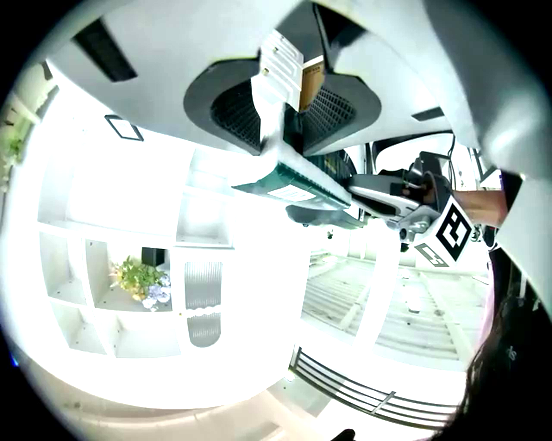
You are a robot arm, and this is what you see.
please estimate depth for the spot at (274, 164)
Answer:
about 3.6 in
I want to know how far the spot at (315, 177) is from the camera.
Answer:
about 4.3 in
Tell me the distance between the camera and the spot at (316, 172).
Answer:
about 4.4 in
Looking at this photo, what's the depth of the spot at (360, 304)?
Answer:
about 77.2 in
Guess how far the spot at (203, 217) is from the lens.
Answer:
about 29.7 in
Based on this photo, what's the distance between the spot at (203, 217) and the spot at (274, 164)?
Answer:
about 31.8 in
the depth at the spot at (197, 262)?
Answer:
about 20.4 in
